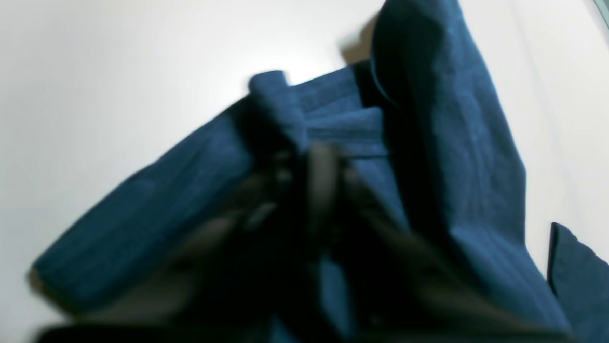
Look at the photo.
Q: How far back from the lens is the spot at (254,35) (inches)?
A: 6.0 inches
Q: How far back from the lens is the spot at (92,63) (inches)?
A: 4.6 inches
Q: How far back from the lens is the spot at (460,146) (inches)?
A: 5.9 inches
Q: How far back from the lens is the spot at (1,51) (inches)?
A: 4.2 inches
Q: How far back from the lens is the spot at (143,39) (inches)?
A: 5.0 inches
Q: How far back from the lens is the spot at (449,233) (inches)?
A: 5.8 inches
